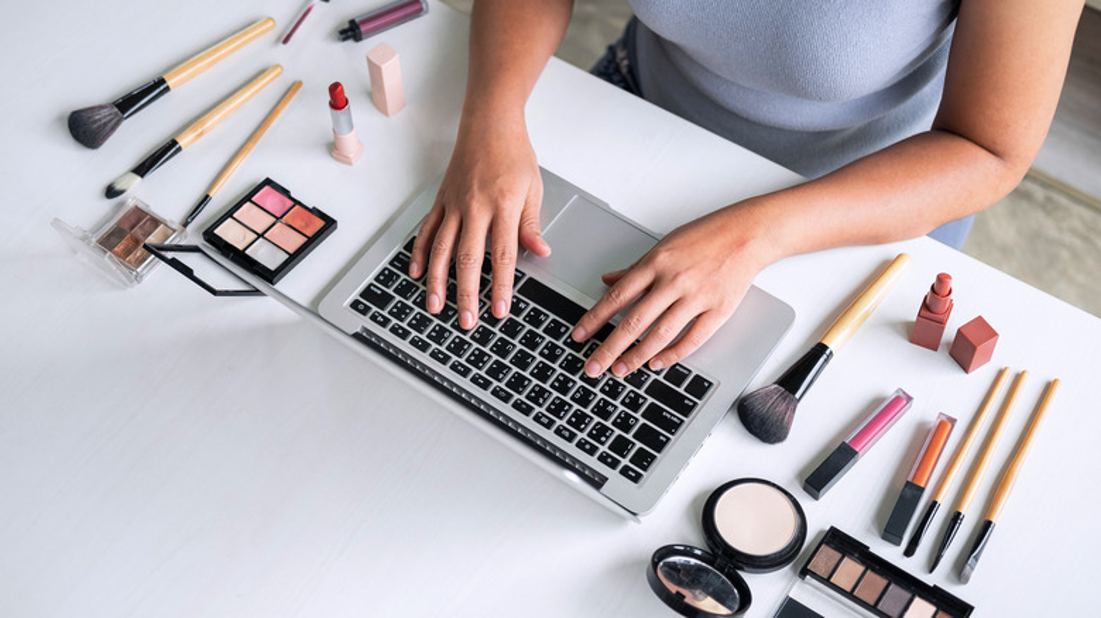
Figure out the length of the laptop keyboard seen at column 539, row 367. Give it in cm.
Probably 27.9cm.
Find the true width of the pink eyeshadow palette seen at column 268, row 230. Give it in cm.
9.0cm or so.
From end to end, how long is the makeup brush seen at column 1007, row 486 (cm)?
About 17.5cm.
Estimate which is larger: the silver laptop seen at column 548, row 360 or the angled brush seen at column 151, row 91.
my pick is the silver laptop
